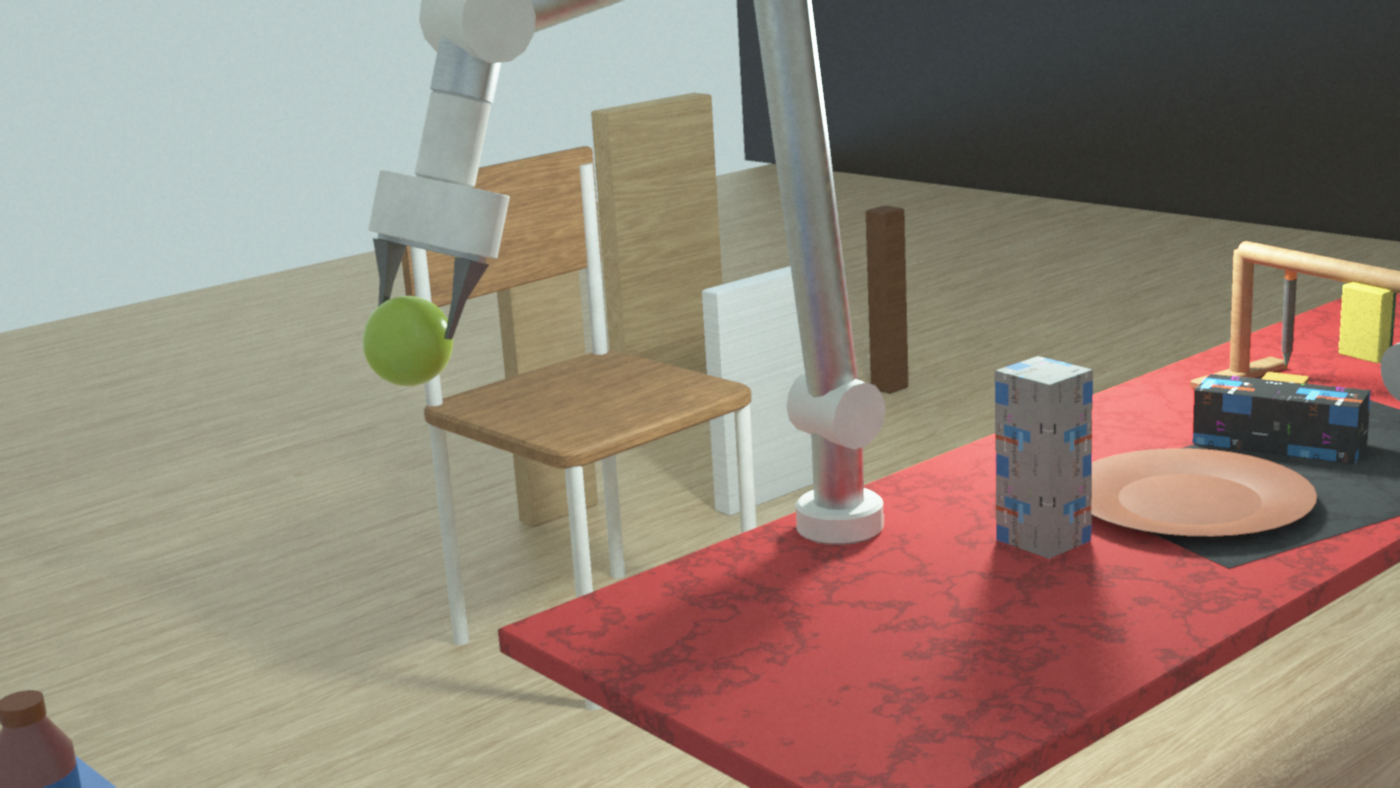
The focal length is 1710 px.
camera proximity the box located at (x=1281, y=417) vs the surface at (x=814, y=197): the surface at (x=814, y=197)
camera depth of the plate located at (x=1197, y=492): 1.95 m
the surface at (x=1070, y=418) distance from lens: 1.78 m
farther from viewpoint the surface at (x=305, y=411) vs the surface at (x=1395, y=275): the surface at (x=305, y=411)
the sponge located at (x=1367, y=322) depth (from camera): 2.11 m
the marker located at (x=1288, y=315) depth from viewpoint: 2.25 m
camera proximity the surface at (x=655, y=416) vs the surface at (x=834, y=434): the surface at (x=834, y=434)
